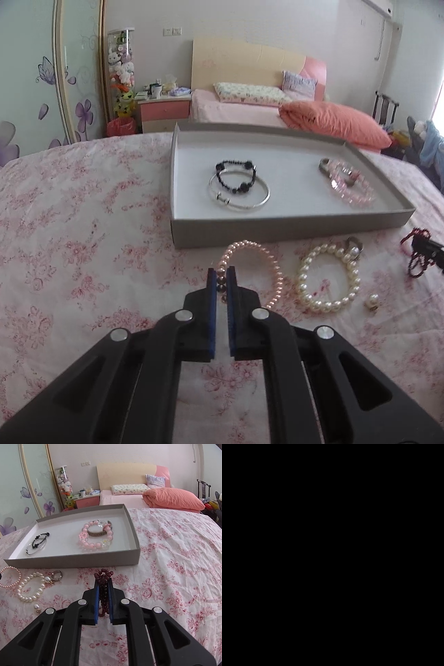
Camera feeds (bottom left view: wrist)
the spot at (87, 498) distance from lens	1.65 m
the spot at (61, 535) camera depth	0.26 m
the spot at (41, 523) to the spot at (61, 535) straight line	0.15 m
